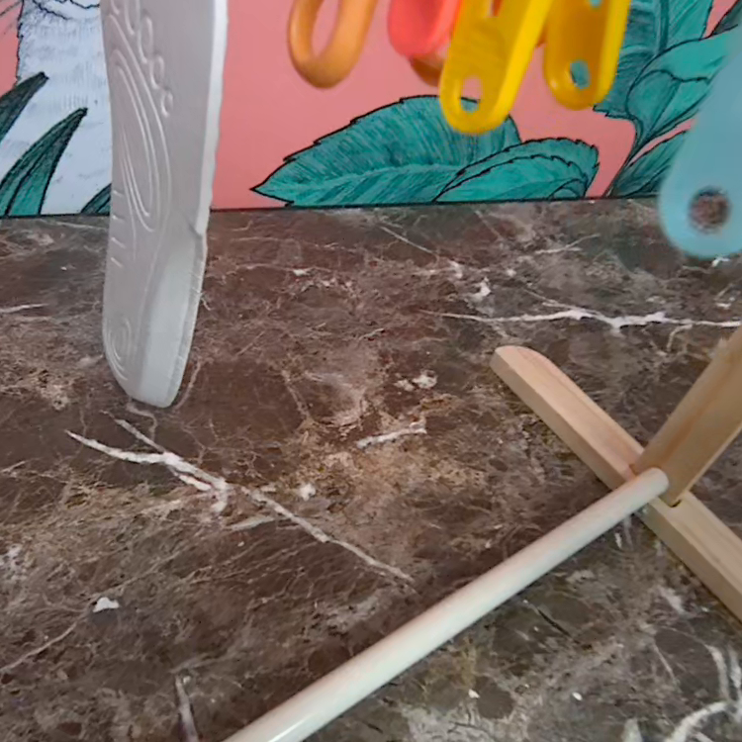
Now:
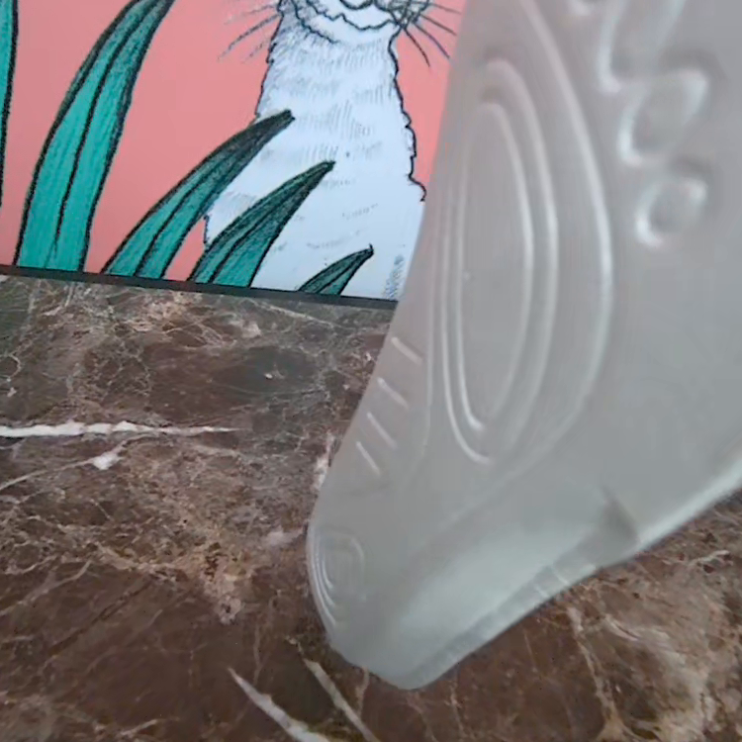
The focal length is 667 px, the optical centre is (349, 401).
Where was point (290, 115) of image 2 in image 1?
[44, 75]
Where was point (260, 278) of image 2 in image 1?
[47, 206]
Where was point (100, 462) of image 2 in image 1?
out of view
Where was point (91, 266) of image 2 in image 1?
out of view
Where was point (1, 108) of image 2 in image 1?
out of view
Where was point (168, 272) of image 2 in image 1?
out of view
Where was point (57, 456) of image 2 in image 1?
out of view
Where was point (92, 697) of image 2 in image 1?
out of view
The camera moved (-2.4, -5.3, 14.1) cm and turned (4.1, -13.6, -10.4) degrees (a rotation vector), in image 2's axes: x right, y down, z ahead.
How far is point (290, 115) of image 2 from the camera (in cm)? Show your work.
Same point in image 1: (44, 75)
Lens distortion: small, but non-square pixels can throw off triangulation
Estimated depth ≈ 29.5 cm
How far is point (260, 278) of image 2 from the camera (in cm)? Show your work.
Same point in image 1: (47, 206)
Lens distortion: small, but non-square pixels can throw off triangulation
Estimated depth ≈ 34.7 cm
